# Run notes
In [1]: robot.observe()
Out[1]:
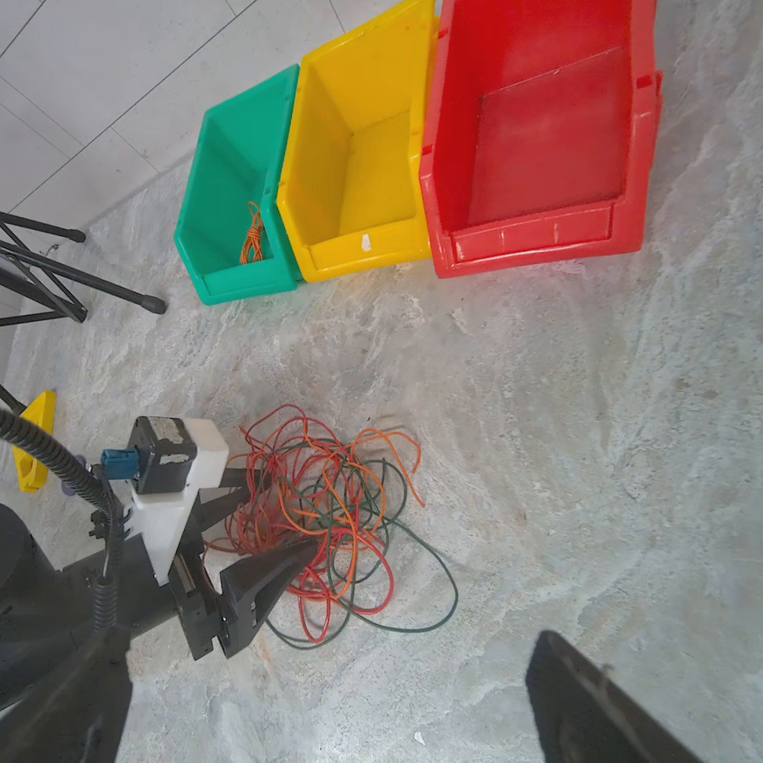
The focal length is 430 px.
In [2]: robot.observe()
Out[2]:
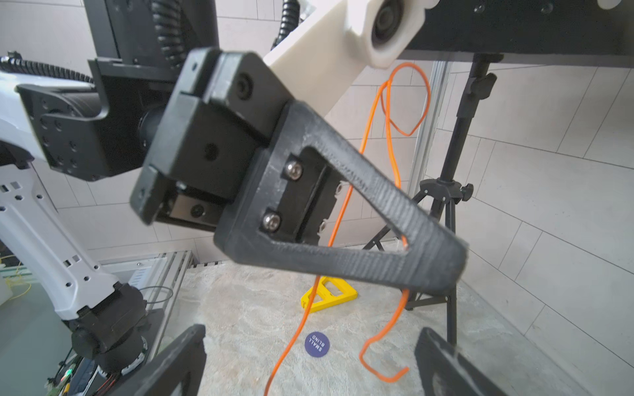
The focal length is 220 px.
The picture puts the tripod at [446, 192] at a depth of 359 mm.
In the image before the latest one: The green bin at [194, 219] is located 421 mm from the end effector's fingertips.
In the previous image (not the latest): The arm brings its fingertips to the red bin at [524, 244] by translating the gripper 128 mm to the right, 50 mm up and 230 mm forward.
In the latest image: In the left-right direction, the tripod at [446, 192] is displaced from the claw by 223 mm to the right.
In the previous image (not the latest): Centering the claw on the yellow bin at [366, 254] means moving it 31 mm to the right and 34 mm up.
